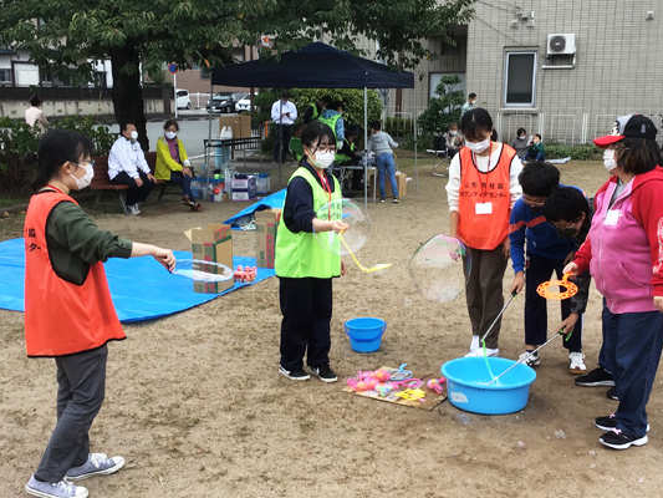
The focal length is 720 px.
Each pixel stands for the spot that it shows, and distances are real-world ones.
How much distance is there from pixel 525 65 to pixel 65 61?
13523 millimetres

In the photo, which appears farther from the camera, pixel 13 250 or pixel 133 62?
pixel 133 62

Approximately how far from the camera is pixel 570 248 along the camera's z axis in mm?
4664

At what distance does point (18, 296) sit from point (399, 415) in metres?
4.16

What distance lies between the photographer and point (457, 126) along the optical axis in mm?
17048

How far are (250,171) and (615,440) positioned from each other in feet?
47.3

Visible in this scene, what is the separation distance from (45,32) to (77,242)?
7946mm

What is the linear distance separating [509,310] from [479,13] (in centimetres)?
1584

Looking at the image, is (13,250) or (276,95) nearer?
(13,250)

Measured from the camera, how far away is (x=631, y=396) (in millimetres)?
3739

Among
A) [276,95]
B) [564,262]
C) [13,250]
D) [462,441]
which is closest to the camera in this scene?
[462,441]

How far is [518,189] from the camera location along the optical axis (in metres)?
4.75

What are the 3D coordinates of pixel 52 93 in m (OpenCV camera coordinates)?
(-11.99, -6.67, 31.35)

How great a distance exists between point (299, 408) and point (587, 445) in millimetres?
1698

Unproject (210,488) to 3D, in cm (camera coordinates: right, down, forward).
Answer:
(-59, 117, 353)

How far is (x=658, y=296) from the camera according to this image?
11.0ft

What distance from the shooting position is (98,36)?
9.52 m

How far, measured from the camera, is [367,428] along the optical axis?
4.16 meters

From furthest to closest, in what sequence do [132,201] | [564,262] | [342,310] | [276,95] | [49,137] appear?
1. [276,95]
2. [132,201]
3. [342,310]
4. [564,262]
5. [49,137]

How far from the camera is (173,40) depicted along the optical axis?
33.9 ft

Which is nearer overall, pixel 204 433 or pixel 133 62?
pixel 204 433

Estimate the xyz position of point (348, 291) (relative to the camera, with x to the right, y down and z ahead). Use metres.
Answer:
(0.18, 0.43, 7.16)

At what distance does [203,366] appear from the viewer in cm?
517
